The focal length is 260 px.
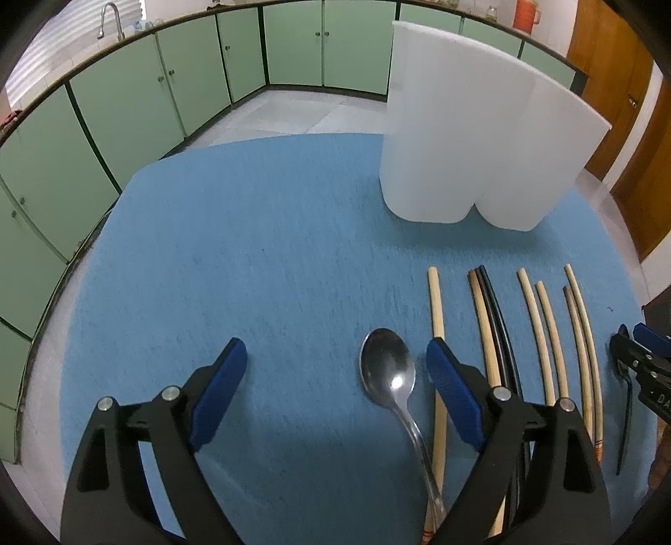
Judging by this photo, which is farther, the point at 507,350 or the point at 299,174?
the point at 299,174

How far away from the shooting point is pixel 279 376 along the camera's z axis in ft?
0.40

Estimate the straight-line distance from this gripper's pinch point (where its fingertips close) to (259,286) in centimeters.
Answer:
5.6

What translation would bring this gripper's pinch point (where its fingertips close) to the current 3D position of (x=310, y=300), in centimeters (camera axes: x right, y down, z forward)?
(-1.5, -2.0, 1.3)

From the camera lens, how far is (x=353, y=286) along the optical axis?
148mm

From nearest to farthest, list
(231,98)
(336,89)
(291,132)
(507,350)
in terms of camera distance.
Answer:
(507,350) → (291,132) → (231,98) → (336,89)

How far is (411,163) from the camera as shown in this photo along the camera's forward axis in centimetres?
13.8

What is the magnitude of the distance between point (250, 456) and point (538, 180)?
9.52 inches

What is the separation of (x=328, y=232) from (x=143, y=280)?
13.8 centimetres

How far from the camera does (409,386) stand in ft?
0.38

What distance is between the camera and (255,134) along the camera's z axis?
1.18 meters

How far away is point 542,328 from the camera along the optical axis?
12.9 cm

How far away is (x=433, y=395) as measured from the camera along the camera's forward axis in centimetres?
11.6

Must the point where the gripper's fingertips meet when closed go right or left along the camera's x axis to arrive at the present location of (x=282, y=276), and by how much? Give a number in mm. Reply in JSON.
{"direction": "left", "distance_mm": 32}

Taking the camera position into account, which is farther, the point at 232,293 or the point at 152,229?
the point at 152,229

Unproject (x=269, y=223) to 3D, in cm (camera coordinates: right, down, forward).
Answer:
(-4.7, -3.6, 17.2)

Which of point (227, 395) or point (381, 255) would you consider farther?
point (381, 255)

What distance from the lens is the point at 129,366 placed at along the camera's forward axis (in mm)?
115

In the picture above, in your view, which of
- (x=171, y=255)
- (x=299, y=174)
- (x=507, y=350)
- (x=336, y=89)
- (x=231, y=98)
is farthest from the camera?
(x=336, y=89)

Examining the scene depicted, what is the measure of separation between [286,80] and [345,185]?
6.337 feet

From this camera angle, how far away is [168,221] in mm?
175

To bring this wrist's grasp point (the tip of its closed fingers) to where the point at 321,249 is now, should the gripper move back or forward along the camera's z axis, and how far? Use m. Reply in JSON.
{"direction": "forward", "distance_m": 0.030}

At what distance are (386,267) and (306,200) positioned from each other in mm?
78

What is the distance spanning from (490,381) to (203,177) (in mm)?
268

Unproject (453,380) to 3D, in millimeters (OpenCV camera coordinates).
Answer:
(42, 38, 81)

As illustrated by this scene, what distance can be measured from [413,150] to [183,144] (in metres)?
1.55

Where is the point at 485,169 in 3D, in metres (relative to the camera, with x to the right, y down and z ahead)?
(0.090, -0.064, 0.129)
